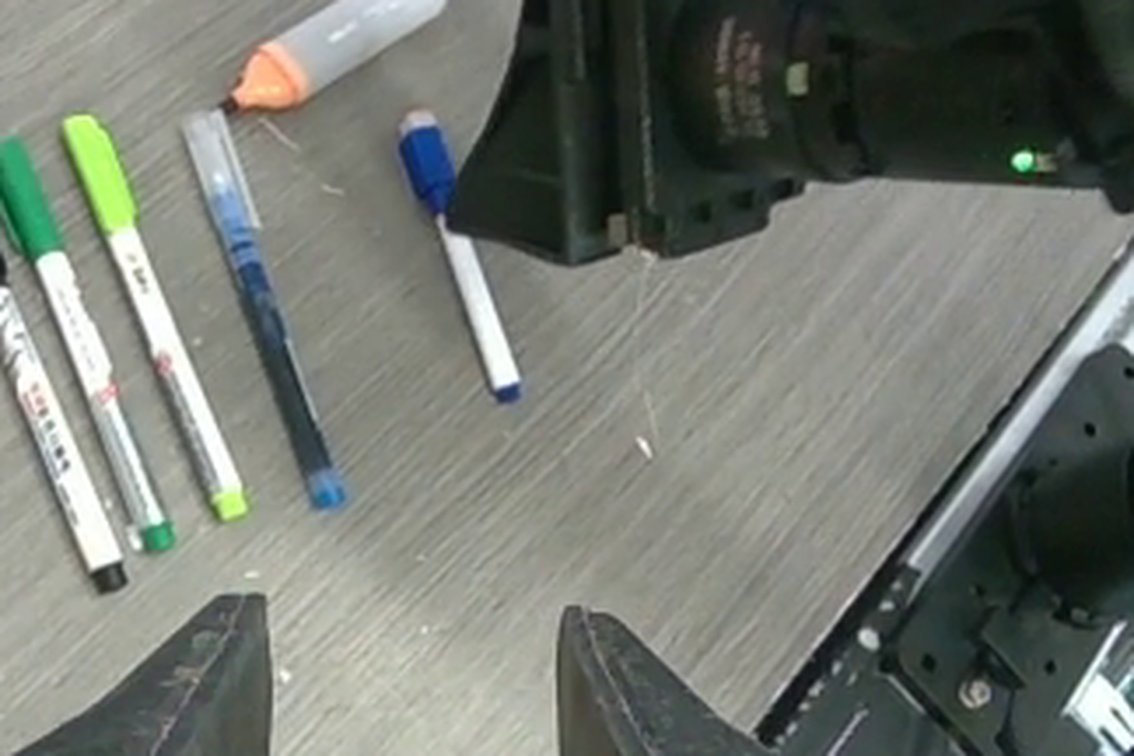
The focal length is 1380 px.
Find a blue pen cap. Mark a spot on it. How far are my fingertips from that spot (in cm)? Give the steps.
Where the fingertips would meet: pixel (406, 628), depth ≈ 14.9 cm
Blue pen cap: pixel (421, 152), depth ≈ 49.1 cm
Ahead = object depth - fingertip depth = 49.1 - 14.9 = 34.2 cm
Right of the fingertips ≈ 0.0 cm
Down from the fingertips ≈ -13.1 cm
Total distance = sqrt(ahead^2 + right^2 + down^2) = sqrt(34.2^2 + 0.0^2 + (-13.1)^2) = 36.6 cm
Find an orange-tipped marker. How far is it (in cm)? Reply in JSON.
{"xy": [400, 1], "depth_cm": 50.2}
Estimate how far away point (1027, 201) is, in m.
0.61
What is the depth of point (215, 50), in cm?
48.3
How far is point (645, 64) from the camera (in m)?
0.35
